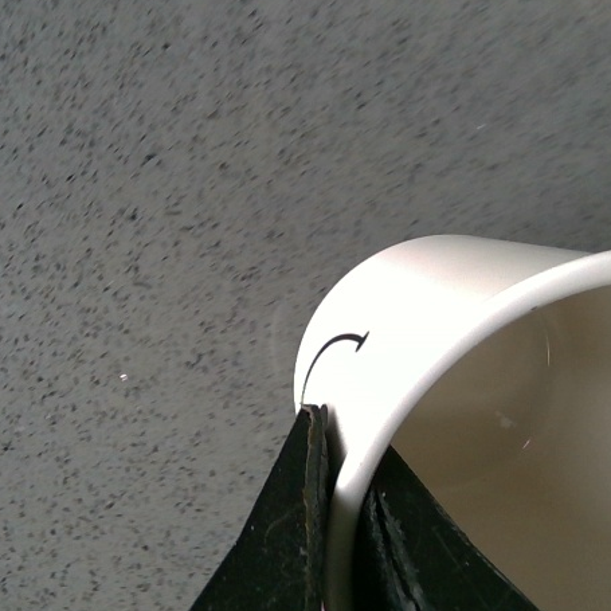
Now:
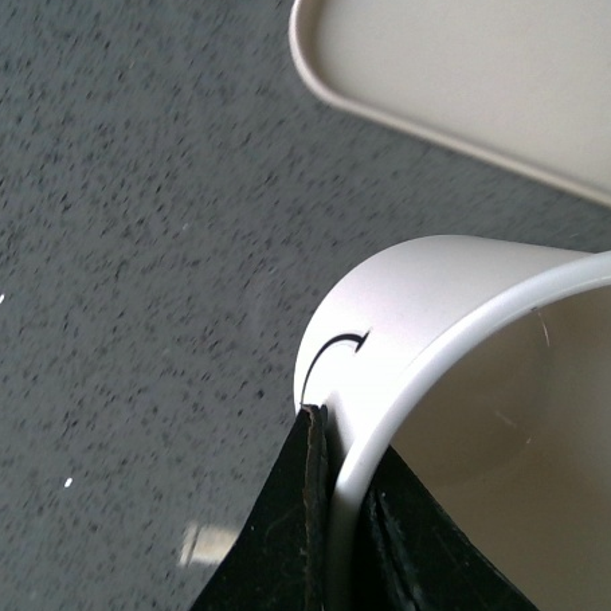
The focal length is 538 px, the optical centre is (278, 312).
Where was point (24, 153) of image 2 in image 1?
[323, 47]
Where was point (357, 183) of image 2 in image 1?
out of view
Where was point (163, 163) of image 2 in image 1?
[463, 59]
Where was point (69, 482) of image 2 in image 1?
hidden
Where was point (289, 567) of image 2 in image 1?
on the gripper
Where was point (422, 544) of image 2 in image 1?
on the gripper
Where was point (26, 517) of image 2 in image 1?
hidden
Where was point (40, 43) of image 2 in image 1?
out of view
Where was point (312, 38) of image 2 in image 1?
out of view
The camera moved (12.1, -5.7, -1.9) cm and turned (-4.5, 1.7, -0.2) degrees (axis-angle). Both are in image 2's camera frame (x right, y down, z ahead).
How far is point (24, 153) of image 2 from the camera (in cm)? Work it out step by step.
Same point in image 1: (323, 47)
Lens distortion: small
With the camera's turn undone = (323, 47) rotated by (4.5, -1.7, 0.2) degrees = (310, -7)
Disparity in x = 310 − 24 = 286 px
Pixels from centre = 310 − 278 = 32 px
Depth = (focal length × move right − pixels from centre × move ahead) / disparity = (538 × 12.1 − 32 × (-1.9)) / 286 = (6509.8 − (-60.8)) / 286 = 6570.6 / 286 = 23.0 cm
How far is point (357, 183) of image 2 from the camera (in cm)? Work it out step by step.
Same point in image 1: out of view, so can't triangulate
Estimated depth ≈ 24.2 cm
